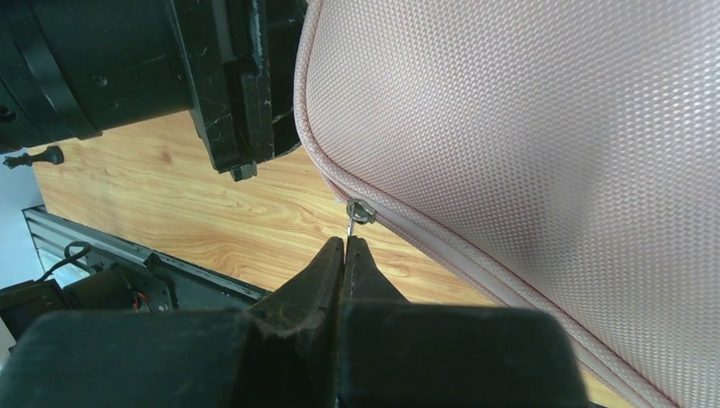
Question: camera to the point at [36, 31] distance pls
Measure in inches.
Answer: 3.9 in

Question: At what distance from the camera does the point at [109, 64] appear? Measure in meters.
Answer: 0.109 m

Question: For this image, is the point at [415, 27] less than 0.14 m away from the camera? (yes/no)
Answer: yes

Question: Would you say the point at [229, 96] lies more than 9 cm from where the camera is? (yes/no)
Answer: yes

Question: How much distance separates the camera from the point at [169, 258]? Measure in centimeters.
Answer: 41.5 cm

